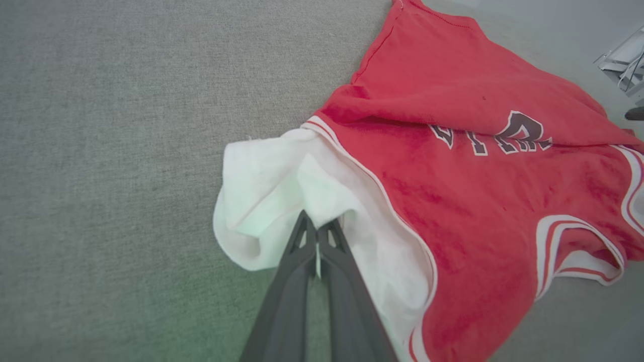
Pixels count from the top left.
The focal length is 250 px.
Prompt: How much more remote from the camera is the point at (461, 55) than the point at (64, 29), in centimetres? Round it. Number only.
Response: 8

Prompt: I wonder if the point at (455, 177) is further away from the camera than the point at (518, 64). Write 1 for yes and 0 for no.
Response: 0

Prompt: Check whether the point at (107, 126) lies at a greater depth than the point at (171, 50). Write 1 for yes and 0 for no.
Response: 0

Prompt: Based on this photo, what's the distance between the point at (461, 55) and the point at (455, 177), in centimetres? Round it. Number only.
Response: 16

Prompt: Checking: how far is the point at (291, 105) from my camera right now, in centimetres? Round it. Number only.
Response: 17

